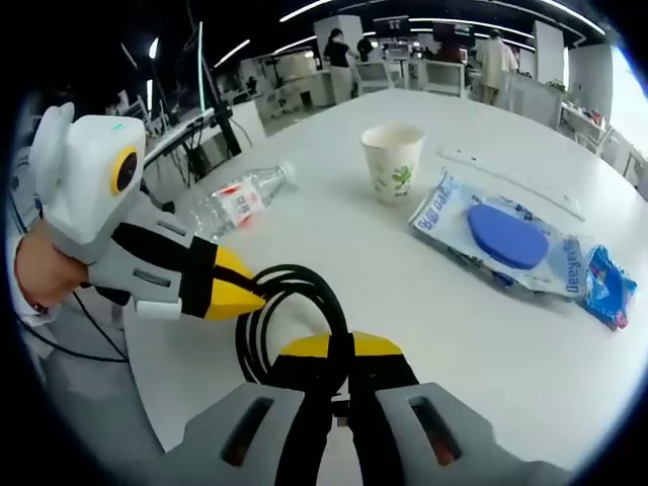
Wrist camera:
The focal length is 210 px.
- What's the 3D distance the paper cup at pixel x=393, y=160 to the spot at x=183, y=344?
- 299 millimetres
- please estimate depth for the thin white strip at pixel x=516, y=183
- 240 millimetres
- Find the depth of the paper cup at pixel x=393, y=160.
- 203 millimetres
- camera to the spot at x=183, y=344 distance pls
- 167 millimetres
- Find the distance between the spot at x=360, y=314 and the camera.
- 169 millimetres
